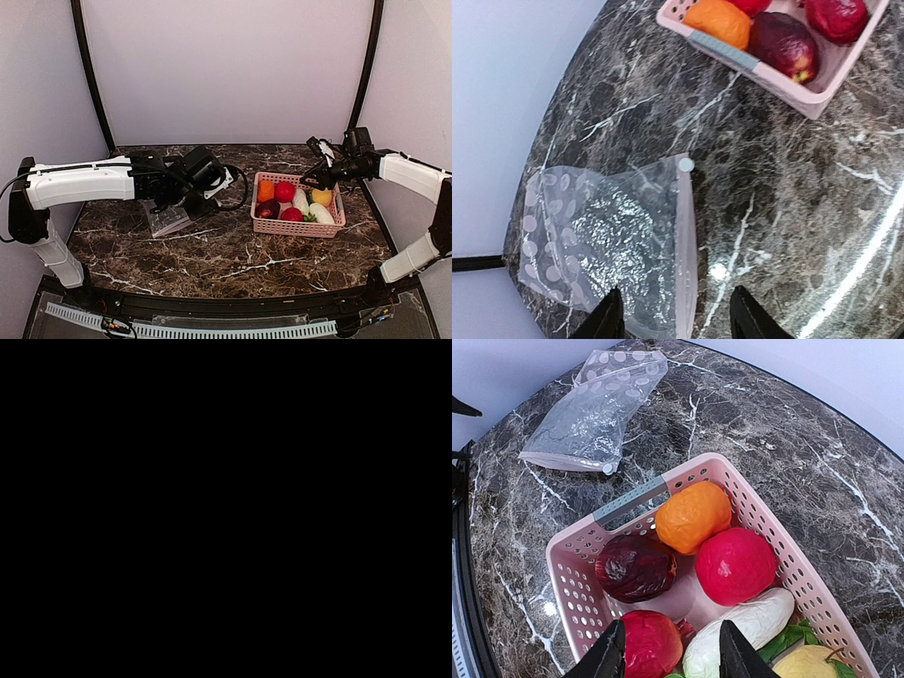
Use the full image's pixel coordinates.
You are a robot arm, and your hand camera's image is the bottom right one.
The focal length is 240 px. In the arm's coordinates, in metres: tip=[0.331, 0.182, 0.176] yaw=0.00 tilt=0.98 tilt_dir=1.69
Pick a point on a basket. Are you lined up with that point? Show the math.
Basket: pixel (628, 502)
Where the gripper would land, going straight down: (697, 633)
Gap right in the image ≈ -0.058 m
Gap up in the image ≈ 0.120 m
Image right, in the arm's axes = (cos(yaw), sin(yaw)) = (cos(0.00), sin(0.00)) = (1.000, 0.000)
Image up, in the arm's axes = (-sin(yaw), cos(yaw)) = (0.000, 1.000)
Move = gap right · image right + gap up · image up = -0.058 · (1.000, 0.000) + 0.120 · (0.000, 1.000) = (-0.058, 0.120) m
Target = tip + move = (0.331, 0.182) + (-0.058, 0.120) = (0.273, 0.302) m
Distance to move = √((-0.058)² + 0.120²) = 0.133 m
Lined up (within 0.02 m)? 0.133 ≥ 0.02, so no
